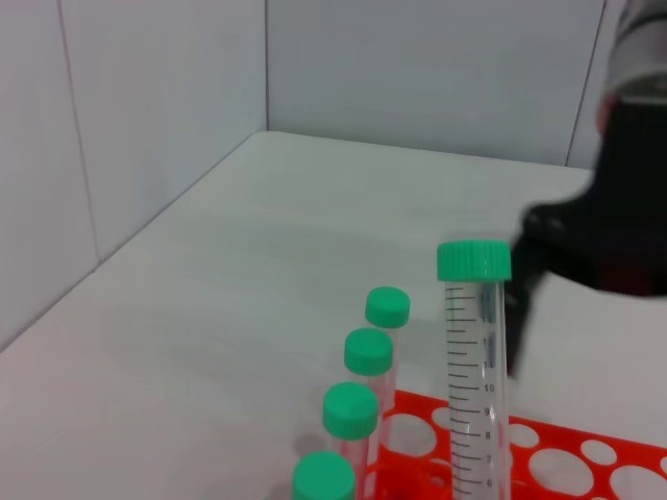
The depth of pixel (x=597, y=442) is 31.7 centimeters.
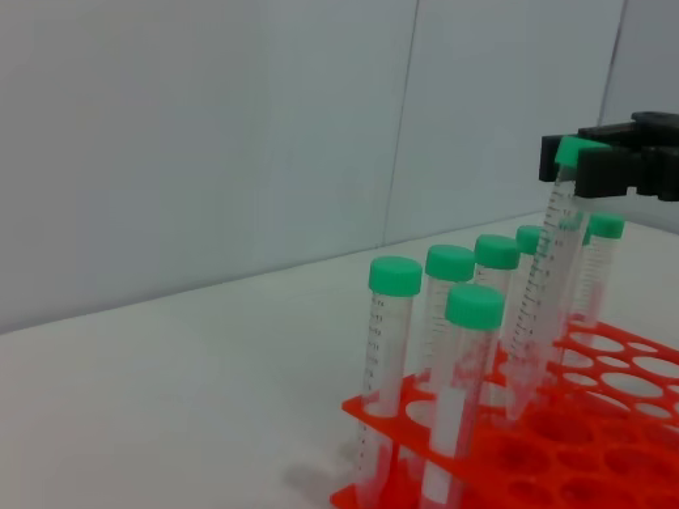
The depth of pixel (x=352, y=350) is 53.0 centimeters.
